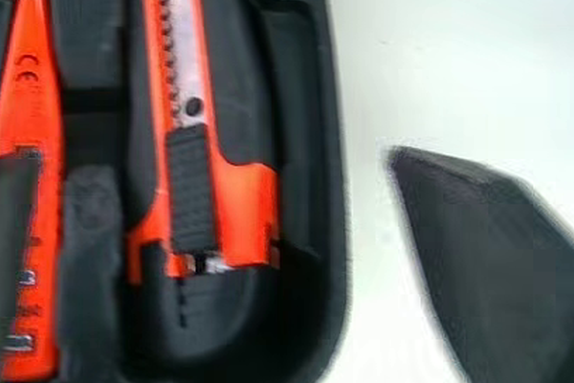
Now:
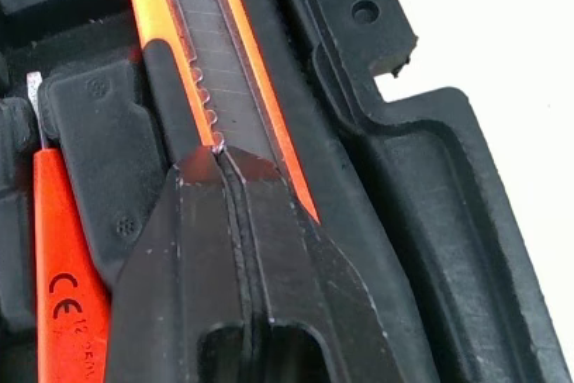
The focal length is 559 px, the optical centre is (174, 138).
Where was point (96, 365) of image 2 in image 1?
[41, 116]
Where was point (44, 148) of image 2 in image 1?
out of view
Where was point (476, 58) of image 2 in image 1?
[348, 2]
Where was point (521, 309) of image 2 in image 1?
[328, 118]
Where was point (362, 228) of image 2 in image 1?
[243, 63]
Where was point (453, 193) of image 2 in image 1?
[306, 53]
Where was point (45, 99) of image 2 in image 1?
out of view
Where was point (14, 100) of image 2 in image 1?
out of view
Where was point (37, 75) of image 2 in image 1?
out of view
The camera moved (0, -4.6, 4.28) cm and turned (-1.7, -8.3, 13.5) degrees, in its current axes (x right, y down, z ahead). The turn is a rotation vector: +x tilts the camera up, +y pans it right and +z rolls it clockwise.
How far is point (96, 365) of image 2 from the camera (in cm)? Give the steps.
Same point in image 1: (41, 116)
Lens distortion: small
Without the rotation = (41, 116) rotated by (1.7, 8.3, -13.5) degrees = (120, 122)
Parallax in y = 122 - 365 = -243 px
Pixels from centre = 122 - 138 = -16 px
Depth = (focal length · move down - pixels from centre · move ahead) / parallax = (559 · (-4.6) - (-16) · 4.28) / (-243) = (-2571.4 - (-68.48)) / (-243) = -2502.92 / (-243) = 10.3 cm
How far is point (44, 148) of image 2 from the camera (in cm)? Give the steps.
Same point in image 1: out of view, so can't triangulate
Depth by eye ≈ 11.9 cm
